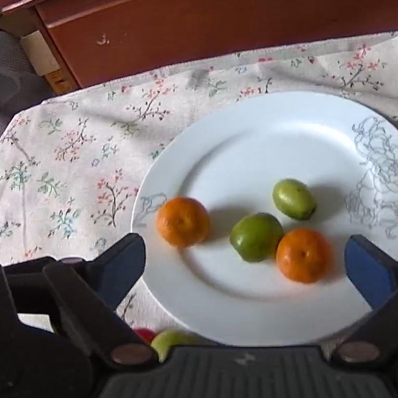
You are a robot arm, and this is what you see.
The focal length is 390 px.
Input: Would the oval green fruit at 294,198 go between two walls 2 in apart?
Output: Yes
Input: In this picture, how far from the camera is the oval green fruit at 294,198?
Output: Roughly 9.4 in
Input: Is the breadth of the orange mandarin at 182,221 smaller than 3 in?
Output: Yes
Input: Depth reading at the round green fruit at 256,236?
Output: Roughly 8.8 in
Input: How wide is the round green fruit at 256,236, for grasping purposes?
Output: Roughly 1.1 in
